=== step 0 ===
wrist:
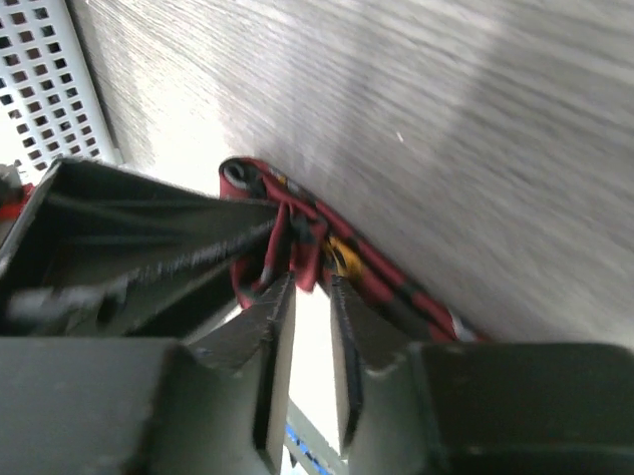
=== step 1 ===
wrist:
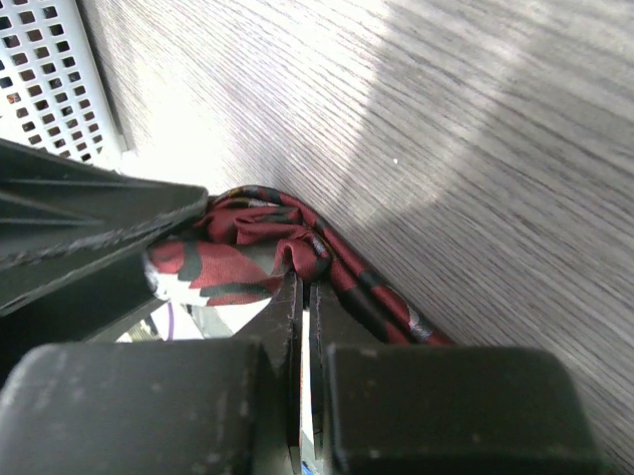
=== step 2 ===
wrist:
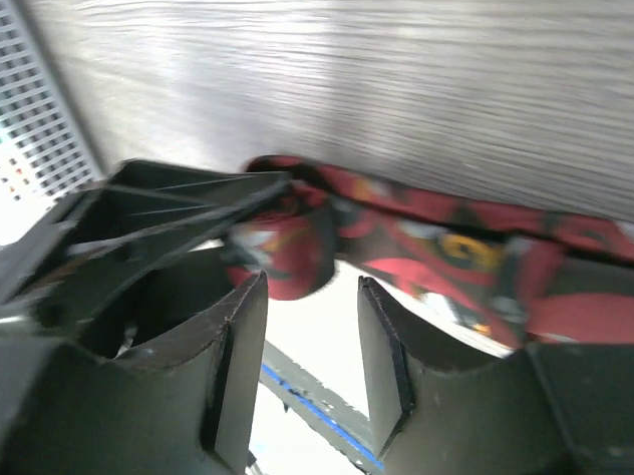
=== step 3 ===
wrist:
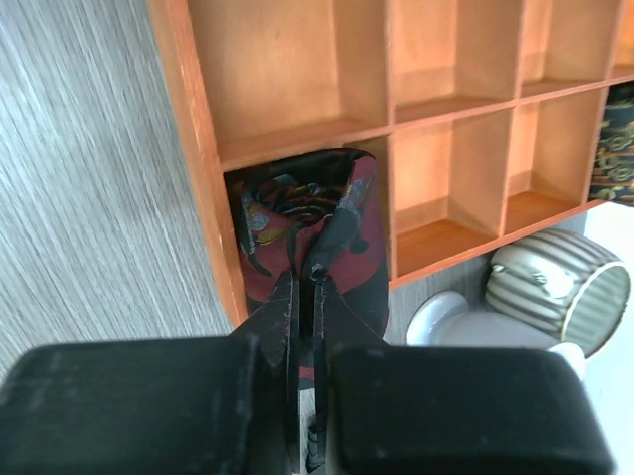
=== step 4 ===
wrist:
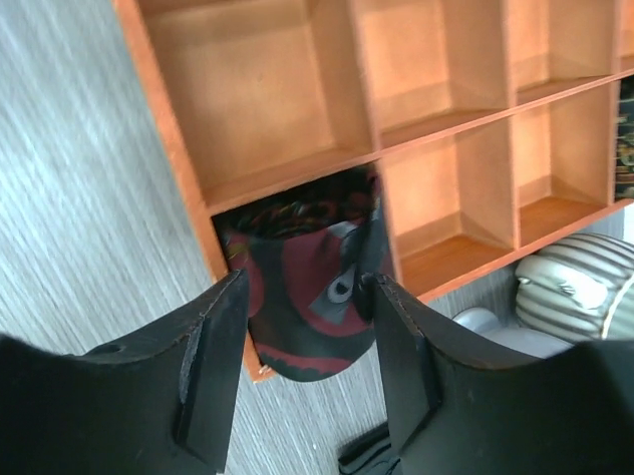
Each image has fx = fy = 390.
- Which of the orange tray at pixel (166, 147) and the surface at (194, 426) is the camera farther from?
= orange tray at pixel (166, 147)
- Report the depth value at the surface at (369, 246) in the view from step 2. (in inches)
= 7
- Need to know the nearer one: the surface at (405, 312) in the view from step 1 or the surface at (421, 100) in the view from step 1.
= surface at (421, 100) in the view from step 1
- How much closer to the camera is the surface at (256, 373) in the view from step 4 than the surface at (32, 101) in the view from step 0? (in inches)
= 3
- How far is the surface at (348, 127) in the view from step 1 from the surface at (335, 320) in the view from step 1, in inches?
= 2
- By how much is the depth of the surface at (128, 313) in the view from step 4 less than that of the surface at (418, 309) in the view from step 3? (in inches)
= 4
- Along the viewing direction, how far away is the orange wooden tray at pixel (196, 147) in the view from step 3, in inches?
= 6
